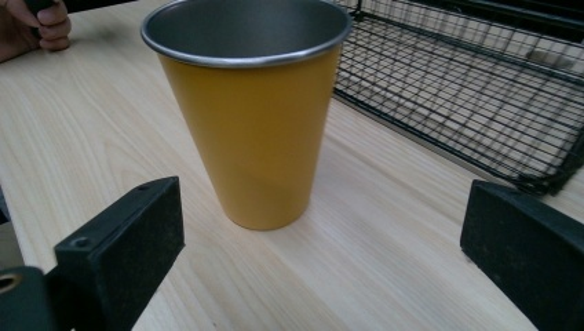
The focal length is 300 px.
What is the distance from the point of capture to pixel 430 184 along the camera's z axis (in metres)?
0.21

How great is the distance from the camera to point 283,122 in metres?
0.12

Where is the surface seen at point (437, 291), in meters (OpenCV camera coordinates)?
(0.077, 0.067, 0.157)

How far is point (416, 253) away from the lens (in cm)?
17.2

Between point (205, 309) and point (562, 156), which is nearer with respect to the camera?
point (205, 309)

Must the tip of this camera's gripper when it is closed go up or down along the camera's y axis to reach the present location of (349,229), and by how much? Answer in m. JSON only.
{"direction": "down", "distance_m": 0.033}

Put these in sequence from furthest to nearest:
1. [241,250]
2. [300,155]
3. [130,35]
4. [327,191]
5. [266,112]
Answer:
1. [130,35]
2. [327,191]
3. [241,250]
4. [300,155]
5. [266,112]

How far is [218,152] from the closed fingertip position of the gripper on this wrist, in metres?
0.05

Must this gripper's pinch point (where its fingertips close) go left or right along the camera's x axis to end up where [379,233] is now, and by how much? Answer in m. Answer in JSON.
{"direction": "right", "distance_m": 0.045}

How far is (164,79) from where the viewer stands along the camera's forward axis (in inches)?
12.39

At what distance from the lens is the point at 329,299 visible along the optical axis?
0.15m

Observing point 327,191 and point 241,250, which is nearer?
point 241,250

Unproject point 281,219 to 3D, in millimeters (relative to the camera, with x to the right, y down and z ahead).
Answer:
(-6, 32, 178)

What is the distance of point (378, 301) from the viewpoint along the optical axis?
0.15 meters

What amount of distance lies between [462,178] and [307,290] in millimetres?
140

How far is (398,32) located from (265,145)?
36.6cm

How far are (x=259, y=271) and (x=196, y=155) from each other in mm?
109

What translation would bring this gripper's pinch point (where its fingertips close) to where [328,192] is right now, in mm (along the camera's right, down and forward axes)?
(16, 12, 93)

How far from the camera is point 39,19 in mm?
328

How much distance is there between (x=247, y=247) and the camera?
174 mm

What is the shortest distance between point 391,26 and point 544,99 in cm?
21.4

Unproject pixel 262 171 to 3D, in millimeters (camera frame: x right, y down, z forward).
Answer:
(-14, 3, 142)

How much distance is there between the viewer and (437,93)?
0.955 ft

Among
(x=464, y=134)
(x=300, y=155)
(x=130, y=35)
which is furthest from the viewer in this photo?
(x=130, y=35)

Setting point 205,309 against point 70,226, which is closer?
point 205,309

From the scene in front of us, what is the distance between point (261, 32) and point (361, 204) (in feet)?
0.40

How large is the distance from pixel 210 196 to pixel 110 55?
10.58 inches
